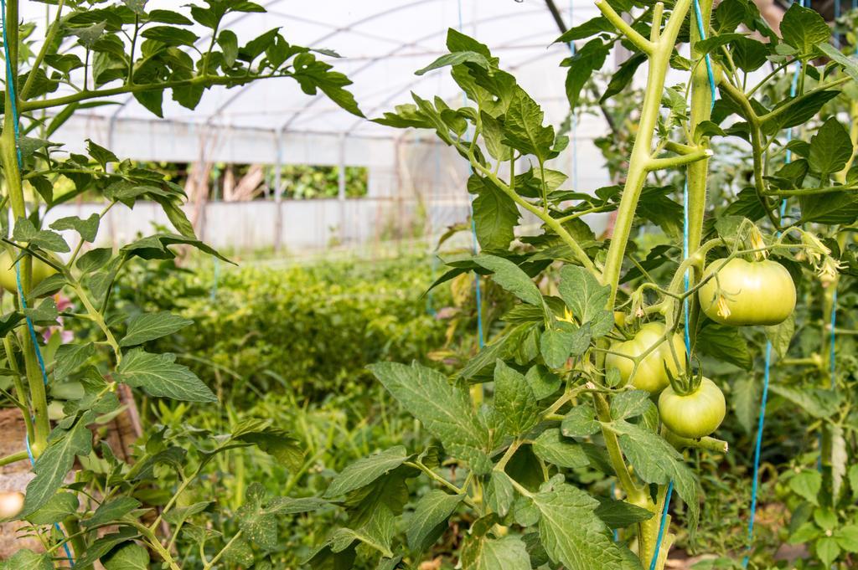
Query: If you measured from the camera, would the green tomato near (747, 292) or the spot at (270, 438) be closer? Tell me briefly.
Result: The green tomato near (747, 292), it seems.
Query: I'd like to know which is nearer the camera: the spot at (225, 71) or the tomato cluster near (669, 352). Tell me briefly.
Result: the tomato cluster near (669, 352)
Query: Quick one: depth of the tomato leaf near (438, 410)? Tell me briefly.
Result: Around 808 mm.
Query: Report the depth value at the spot at (175, 62). Tell me briefly.
Result: Depth: 1091 mm.
Query: Estimate how far from the lens the spot at (829, 208) is. Tell me briefly.
Result: The depth is 952 mm.
